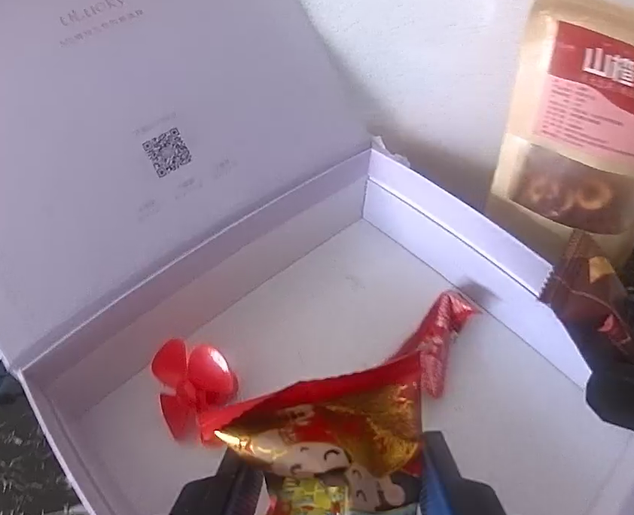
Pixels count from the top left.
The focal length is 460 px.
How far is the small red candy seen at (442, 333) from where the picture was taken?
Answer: 23.0 centimeters
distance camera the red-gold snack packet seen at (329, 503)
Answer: 8.9 centimeters
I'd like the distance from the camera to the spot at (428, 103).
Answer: 27.0 centimeters
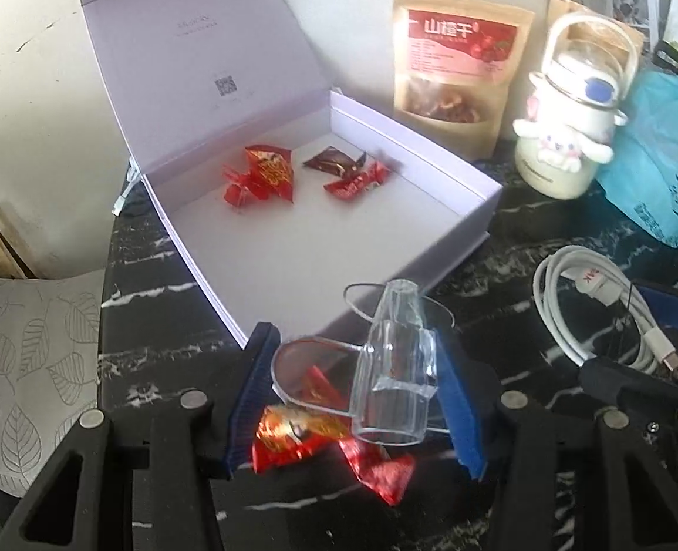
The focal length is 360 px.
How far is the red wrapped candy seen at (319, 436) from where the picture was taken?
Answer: 18.7 centimeters
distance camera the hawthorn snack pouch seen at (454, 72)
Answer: 28.9 centimeters
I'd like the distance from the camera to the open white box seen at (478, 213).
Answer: 25.4 centimeters
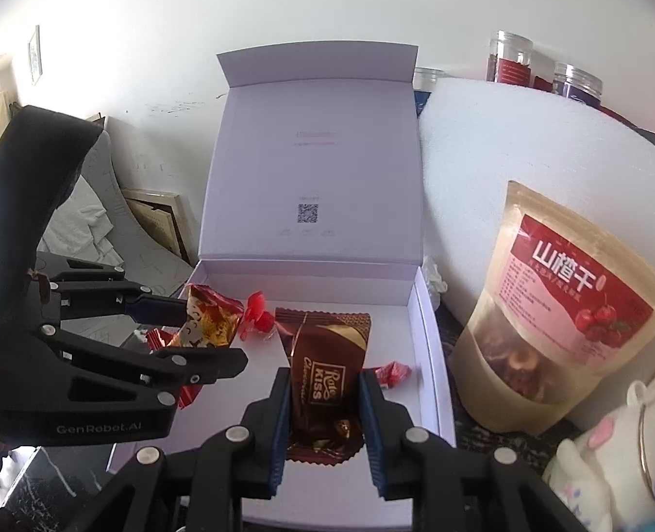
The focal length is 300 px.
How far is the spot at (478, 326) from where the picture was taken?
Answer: 21.3 centimeters
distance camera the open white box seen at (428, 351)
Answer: 22.5 centimeters
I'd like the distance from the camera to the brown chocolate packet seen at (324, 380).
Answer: 11.1 centimeters
